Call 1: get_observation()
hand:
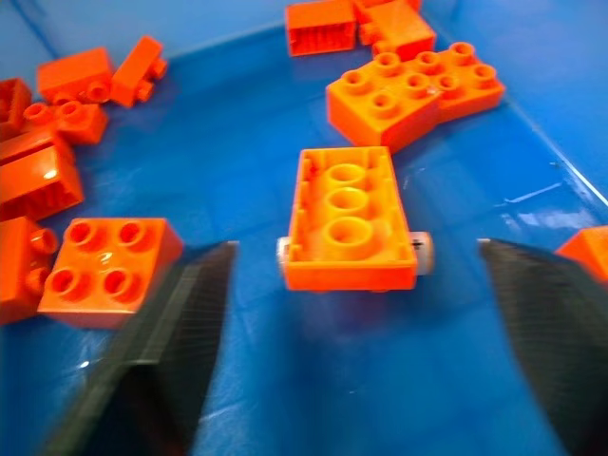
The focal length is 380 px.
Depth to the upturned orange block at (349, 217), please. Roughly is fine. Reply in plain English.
11 centimeters, roughly.
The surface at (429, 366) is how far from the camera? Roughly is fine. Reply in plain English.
The depth is 11 centimeters.
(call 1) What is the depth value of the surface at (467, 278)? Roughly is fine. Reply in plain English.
Roughly 12 centimeters from the viewpoint.
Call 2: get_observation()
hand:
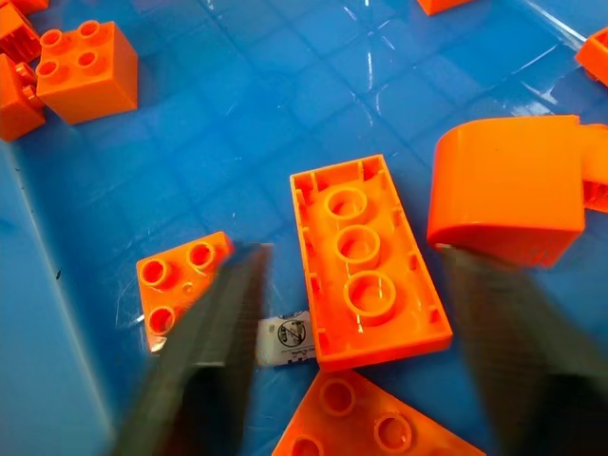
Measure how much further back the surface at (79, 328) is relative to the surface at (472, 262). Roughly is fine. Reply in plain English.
Roughly 3 centimeters.
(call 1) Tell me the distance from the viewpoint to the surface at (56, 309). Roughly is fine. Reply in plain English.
10 centimeters or so.
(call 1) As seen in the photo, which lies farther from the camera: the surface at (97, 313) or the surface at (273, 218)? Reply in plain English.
That would be the surface at (273, 218).
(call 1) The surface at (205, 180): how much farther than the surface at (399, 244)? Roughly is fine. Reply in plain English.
Close to 5 centimeters.
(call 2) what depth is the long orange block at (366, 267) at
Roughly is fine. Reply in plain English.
Depth: 10 centimeters.
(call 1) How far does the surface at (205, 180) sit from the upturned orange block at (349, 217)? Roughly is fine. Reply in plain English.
About 7 centimeters.
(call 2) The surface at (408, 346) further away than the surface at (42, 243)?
No
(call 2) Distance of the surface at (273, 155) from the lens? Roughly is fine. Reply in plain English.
It's 15 centimeters away.
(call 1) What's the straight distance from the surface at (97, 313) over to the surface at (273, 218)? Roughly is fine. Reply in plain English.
My estimate is 6 centimeters.
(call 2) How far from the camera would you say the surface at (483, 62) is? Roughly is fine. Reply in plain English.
The depth is 15 centimeters.
